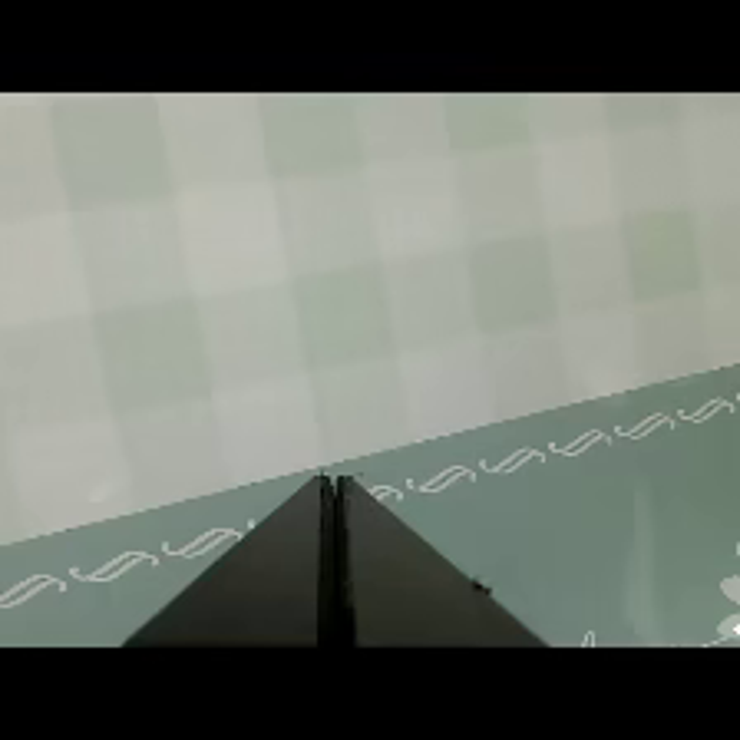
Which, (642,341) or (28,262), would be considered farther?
(642,341)

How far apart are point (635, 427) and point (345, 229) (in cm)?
16.4

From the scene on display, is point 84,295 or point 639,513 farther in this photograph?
point 639,513

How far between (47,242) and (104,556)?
12.1 centimetres

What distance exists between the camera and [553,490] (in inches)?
14.09

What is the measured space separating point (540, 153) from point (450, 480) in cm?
14.8

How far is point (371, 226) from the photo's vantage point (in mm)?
327

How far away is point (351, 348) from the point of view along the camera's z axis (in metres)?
0.328

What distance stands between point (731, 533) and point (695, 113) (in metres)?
0.201

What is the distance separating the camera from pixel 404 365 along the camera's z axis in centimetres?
33.5

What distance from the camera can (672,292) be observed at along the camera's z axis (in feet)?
1.211

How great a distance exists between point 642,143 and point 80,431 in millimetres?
274

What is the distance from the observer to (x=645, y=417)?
0.369 metres

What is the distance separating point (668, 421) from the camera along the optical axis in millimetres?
373

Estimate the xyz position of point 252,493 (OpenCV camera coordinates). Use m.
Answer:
(-0.037, 0.045, 0.320)

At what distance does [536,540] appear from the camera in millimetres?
357

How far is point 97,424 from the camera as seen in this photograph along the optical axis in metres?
0.302

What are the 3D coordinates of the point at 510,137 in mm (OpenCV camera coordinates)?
(71, -106, 342)

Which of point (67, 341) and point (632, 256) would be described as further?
point (632, 256)

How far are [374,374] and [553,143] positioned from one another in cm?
13.0

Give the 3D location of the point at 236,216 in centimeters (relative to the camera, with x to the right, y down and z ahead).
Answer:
(-4.3, -6.5, 31.1)
